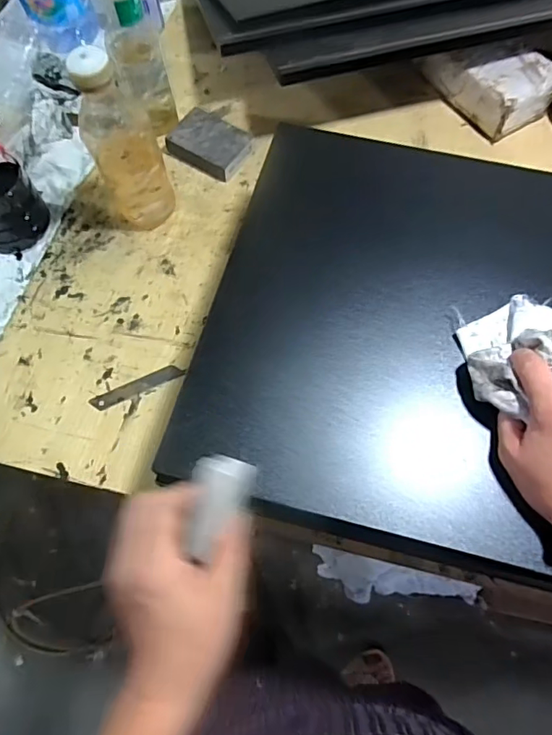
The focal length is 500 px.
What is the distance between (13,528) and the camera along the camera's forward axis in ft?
4.603

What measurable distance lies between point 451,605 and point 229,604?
114.2 cm

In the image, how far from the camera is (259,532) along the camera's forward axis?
123.3 cm

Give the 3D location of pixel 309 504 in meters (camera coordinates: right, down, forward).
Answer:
(0.025, 0.104, 0.378)

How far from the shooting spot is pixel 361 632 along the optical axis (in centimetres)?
125.2

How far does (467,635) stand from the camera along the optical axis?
1.237 m

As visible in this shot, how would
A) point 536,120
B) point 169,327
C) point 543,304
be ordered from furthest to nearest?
point 536,120 → point 169,327 → point 543,304

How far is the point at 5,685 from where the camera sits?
1.273 metres

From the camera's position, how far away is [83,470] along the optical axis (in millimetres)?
512

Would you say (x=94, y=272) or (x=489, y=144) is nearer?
(x=94, y=272)

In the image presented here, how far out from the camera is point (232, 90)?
73.7 centimetres

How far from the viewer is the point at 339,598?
126.6 centimetres

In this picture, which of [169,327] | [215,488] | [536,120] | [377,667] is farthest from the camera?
[377,667]

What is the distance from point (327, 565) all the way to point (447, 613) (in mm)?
431

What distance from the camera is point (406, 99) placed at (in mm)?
740

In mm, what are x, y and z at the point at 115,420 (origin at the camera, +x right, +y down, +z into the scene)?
(-170, 56, 533)

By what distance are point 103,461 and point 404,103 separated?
25.94 inches

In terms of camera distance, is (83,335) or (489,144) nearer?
(83,335)

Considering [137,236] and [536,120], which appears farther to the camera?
[536,120]

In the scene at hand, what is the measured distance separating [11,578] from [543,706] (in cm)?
137.9

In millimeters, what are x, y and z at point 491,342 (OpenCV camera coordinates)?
(183, -21, 416)

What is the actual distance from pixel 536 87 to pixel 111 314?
24.77 inches

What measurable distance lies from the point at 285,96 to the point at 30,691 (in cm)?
148.8
